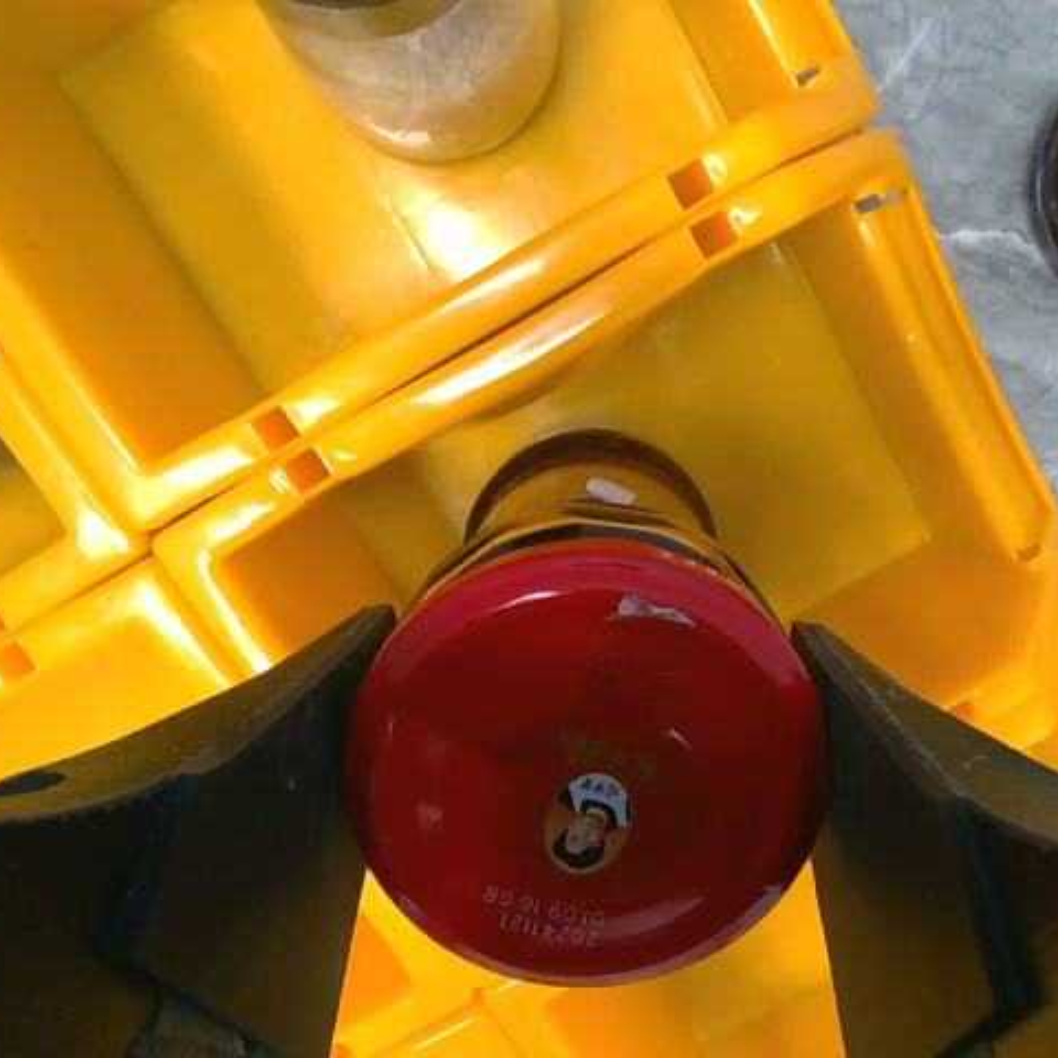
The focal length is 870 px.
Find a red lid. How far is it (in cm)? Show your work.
Location: (587, 732)
Edge pixels: (586, 543), (586, 981)
Span in pixels = 981 - 543 = 438 px
Real span ~ 5.7 cm
Distance from the camera = focal length * real span / span in pixels = 870 * 5.7 / 438 = 11.3 cm
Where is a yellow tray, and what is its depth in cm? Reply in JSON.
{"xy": [206, 274], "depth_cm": 22.3}
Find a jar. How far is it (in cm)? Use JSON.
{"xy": [435, 78], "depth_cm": 16.9}
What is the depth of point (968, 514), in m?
0.218
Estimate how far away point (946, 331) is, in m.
0.201
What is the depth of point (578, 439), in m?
0.225
